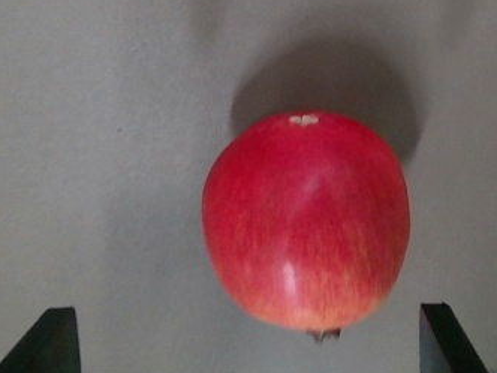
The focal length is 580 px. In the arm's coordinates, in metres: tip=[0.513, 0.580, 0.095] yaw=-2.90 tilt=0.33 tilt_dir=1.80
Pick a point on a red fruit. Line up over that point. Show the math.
Red fruit: pixel (306, 192)
Spot straight below the gripper: (253, 264)
Offset right in the picture ~ 0.017 m
Offset up in the picture ~ 0.022 m
Picture right, in the arm's axes = (cos(yaw), sin(yaw)) = (cos(-2.90), sin(-2.90)) = (-0.971, -0.239)
Picture up, in the arm's axes = (-sin(yaw), cos(yaw)) = (0.239, -0.971)
Move = offset right * picture right + offset up * picture up = 0.017 * (-0.971, -0.239) + 0.022 * (0.239, -0.971) = (-0.011, -0.025) m
Goal = tip + move = (0.513, 0.580) + (-0.011, -0.025) = (0.502, 0.555) m
Length of the move = sqrt((-0.011)**2 + (-0.025)**2) = 0.027 m
Lined up before moving (within 0.02 m)? 0.027 >= 0.02, so no
